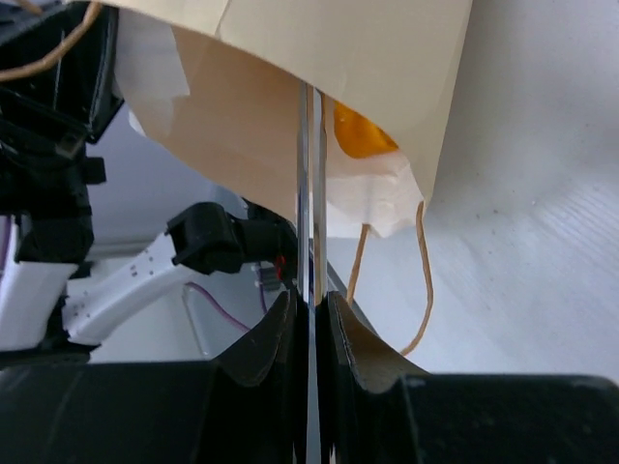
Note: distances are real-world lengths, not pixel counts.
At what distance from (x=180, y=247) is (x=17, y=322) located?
193mm

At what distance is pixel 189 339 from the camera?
103.2 centimetres

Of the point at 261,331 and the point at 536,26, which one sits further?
the point at 536,26

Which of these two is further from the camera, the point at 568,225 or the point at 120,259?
the point at 120,259

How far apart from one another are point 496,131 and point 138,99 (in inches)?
10.16

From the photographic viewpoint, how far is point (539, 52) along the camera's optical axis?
0.815 ft

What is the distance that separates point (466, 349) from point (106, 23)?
335mm

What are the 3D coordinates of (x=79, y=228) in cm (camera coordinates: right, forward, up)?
(-22.4, 35.5, 0.9)

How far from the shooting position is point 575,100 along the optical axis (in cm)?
23.4

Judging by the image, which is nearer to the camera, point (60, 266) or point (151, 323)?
point (60, 266)

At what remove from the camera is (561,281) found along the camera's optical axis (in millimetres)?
250

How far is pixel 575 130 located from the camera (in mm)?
235

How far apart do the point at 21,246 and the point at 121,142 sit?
36.8 centimetres

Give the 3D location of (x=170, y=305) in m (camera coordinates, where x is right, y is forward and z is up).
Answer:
(-0.425, 1.098, -0.197)

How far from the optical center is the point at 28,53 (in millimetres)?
212

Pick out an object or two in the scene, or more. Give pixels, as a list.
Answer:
- bag [338,49]

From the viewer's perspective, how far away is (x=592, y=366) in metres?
0.238

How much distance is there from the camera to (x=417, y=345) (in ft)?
1.189
